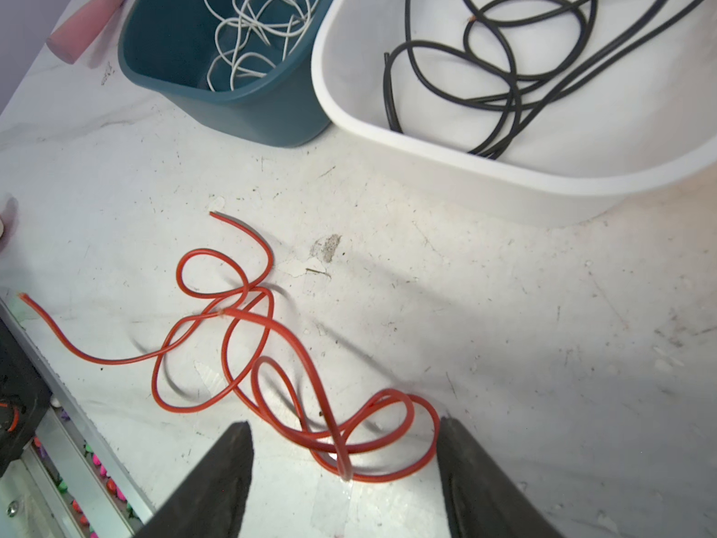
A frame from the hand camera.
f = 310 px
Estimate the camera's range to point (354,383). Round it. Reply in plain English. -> In camera coordinates, point (354,383) has a depth of 7 inches.
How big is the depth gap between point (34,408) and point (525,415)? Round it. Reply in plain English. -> The depth gap between point (525,415) and the farther point (34,408) is 3 inches.
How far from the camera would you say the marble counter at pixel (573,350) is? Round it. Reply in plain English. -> The distance between the lens and the marble counter at pixel (573,350) is 6 inches.
